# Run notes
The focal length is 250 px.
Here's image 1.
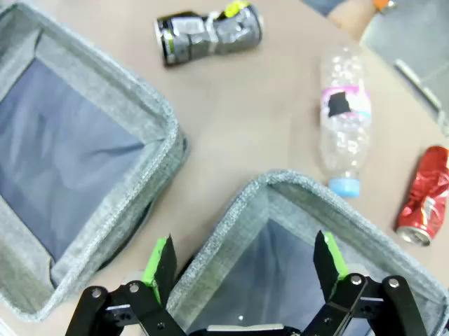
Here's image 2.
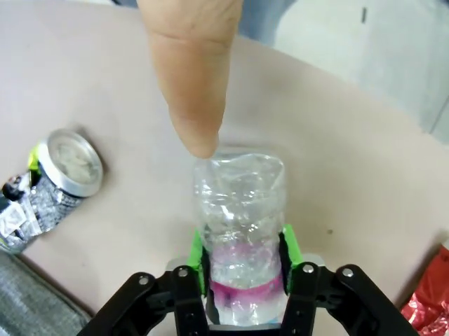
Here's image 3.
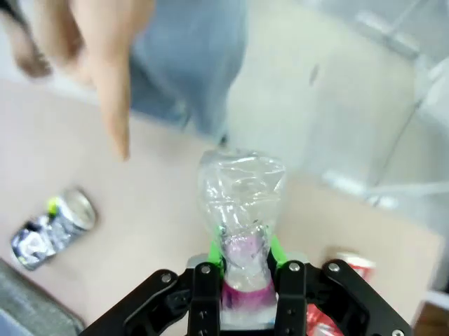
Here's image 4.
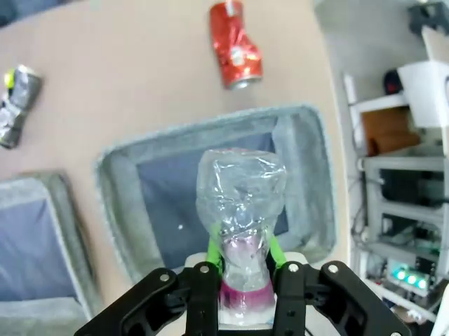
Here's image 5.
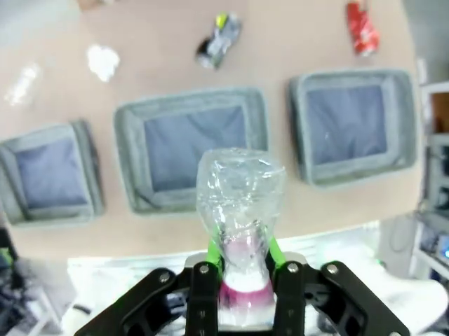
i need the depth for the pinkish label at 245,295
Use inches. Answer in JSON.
{"result_in": 4.6}

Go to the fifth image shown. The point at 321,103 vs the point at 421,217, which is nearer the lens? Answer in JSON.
{"result": "point at 321,103"}

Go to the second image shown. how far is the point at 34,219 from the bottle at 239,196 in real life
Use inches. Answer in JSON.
{"result_in": 5.5}

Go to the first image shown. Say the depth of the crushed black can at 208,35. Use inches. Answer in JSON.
{"result_in": 9.0}

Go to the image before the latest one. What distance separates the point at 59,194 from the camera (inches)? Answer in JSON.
{"result_in": 10.6}

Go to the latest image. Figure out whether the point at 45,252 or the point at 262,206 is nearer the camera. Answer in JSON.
{"result": "point at 262,206"}

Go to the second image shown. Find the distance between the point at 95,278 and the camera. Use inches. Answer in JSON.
{"result_in": 7.4}

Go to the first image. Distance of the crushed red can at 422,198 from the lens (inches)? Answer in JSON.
{"result_in": 9.5}

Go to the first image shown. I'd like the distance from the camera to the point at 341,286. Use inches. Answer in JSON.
{"result_in": 3.5}

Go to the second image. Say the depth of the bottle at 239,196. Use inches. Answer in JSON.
{"result_in": 5.0}

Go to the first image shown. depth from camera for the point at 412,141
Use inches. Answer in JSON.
{"result_in": 11.2}

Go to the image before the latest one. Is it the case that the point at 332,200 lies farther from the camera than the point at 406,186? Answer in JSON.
{"result": false}

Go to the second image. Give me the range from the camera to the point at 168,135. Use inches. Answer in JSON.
{"result_in": 6.4}

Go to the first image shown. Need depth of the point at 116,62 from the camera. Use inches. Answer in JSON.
{"result_in": 6.9}

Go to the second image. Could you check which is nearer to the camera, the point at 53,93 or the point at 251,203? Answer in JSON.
{"result": "point at 251,203"}

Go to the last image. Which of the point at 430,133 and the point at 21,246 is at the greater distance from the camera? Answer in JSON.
{"result": "point at 430,133"}

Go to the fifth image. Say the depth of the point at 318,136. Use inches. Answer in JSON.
{"result_in": 20.8}

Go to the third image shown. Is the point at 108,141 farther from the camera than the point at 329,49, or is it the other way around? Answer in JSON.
{"result": "point at 329,49"}

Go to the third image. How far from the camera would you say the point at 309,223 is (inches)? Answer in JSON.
{"result_in": 10.8}

